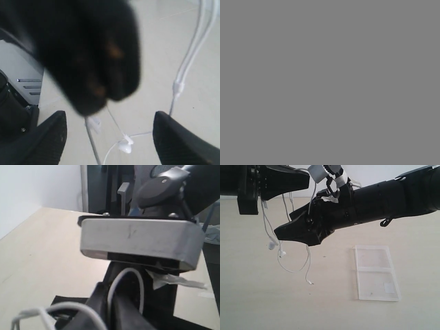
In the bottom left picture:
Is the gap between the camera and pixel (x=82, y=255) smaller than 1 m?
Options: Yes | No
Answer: Yes
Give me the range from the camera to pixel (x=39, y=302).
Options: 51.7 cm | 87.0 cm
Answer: 51.7 cm
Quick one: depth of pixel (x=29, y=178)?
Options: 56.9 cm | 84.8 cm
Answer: 84.8 cm
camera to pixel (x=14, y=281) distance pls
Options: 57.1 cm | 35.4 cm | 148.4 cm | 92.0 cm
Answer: 57.1 cm
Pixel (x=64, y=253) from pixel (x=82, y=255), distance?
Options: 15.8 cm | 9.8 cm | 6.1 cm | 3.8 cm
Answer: 6.1 cm
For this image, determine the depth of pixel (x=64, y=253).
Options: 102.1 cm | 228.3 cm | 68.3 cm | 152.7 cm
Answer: 68.3 cm
